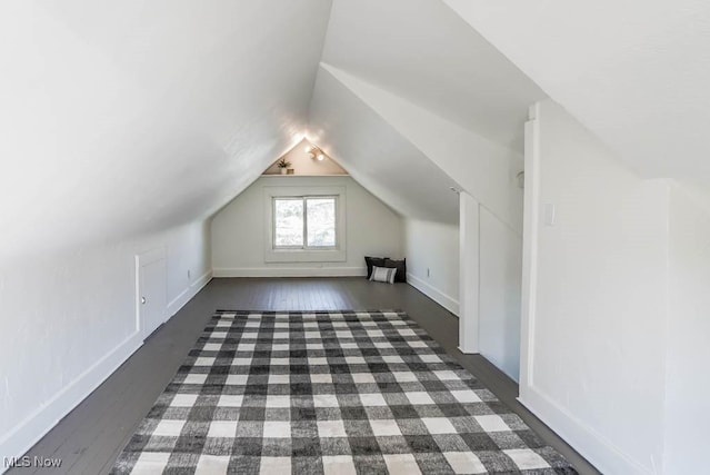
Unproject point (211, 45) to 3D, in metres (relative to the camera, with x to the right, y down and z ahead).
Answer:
(-0.53, -0.71, 1.72)

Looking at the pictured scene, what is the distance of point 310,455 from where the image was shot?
1.98 m

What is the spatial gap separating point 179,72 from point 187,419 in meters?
1.63

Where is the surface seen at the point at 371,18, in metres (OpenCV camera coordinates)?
(0.08, -1.02, 2.18)

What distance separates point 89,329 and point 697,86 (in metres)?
2.95

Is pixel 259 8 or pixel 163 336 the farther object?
pixel 163 336

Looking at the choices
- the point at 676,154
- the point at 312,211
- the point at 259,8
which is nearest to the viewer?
the point at 676,154

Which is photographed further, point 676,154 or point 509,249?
point 509,249

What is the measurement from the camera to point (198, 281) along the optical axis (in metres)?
5.94

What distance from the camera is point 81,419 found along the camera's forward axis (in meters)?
2.31

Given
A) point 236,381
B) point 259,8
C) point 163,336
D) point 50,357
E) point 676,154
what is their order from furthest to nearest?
point 163,336
point 236,381
point 50,357
point 259,8
point 676,154

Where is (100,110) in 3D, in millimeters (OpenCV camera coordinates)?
(-770, -383, 1410)

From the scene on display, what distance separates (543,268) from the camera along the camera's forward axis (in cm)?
233

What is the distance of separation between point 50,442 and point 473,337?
2.60m

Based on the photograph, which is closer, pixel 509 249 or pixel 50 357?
pixel 50 357

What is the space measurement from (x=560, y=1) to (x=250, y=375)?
258 centimetres

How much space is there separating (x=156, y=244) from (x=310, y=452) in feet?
8.72

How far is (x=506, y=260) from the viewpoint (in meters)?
3.35

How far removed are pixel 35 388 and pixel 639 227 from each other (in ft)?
8.54

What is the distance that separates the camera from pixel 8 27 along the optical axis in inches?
36.3

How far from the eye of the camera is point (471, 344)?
11.2 ft

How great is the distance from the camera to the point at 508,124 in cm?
279

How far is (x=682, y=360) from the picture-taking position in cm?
156
